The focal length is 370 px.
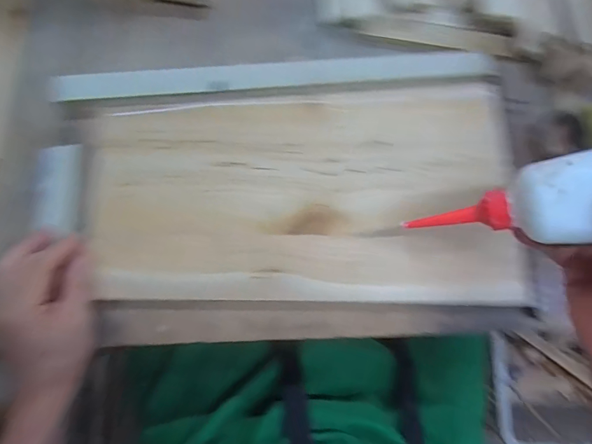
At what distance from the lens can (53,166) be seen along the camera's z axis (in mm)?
374

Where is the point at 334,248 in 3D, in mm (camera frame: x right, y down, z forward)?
(38, 26, 366)

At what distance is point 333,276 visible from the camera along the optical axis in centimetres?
35.9

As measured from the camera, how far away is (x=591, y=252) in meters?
0.269

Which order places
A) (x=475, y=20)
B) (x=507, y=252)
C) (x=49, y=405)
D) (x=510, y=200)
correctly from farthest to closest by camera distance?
1. (x=475, y=20)
2. (x=507, y=252)
3. (x=49, y=405)
4. (x=510, y=200)

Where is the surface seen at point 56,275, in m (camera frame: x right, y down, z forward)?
(-0.205, 0.046, 0.320)

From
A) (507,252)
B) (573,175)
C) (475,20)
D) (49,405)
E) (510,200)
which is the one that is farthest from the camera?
(475,20)

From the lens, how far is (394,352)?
44.9cm

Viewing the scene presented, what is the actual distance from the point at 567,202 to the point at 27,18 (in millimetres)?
552

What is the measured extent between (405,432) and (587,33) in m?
0.478

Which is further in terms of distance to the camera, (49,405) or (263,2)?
(263,2)

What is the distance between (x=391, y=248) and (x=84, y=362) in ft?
0.978

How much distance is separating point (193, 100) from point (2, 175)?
0.211m

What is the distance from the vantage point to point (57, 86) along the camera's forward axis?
15.16 inches

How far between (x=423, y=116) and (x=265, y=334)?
0.287 m

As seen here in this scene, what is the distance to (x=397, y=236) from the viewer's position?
14.59 inches

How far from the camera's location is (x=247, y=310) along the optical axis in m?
0.353

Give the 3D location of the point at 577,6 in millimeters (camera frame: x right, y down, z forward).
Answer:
(313, -241, 416)

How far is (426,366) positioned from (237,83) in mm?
393

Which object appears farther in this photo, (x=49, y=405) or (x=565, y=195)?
(x=49, y=405)

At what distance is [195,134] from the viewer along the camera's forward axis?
1.288 feet

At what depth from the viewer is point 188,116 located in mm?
397

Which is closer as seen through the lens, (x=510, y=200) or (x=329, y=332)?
(x=510, y=200)
